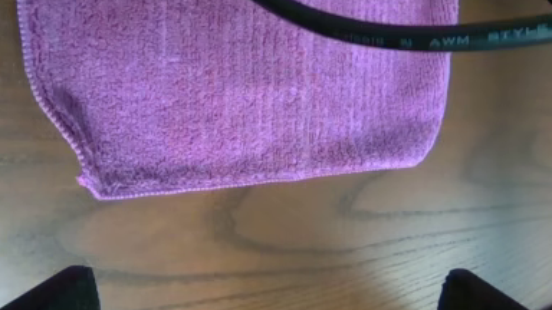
> whats closer to the camera the spot at pixel x=246, y=105 or the spot at pixel x=2, y=280
spot at pixel x=2, y=280
> depth from camera for the spot at pixel x=265, y=253
Use cm. Digits only.
29.8
> hey which is further back, the spot at pixel x=127, y=135 or the spot at pixel x=503, y=269
spot at pixel x=503, y=269
> does the camera sit more than 43 centimeters from the spot at pixel x=28, y=66
Return a boolean.
False
> How much distance separates the camera from the spot at pixel x=344, y=271, in cm? Digits only.
34.0
> How long would a straight line from the spot at pixel x=246, y=105 to the spot at pixel x=28, y=66 be, in cm? Digits only.
11.7
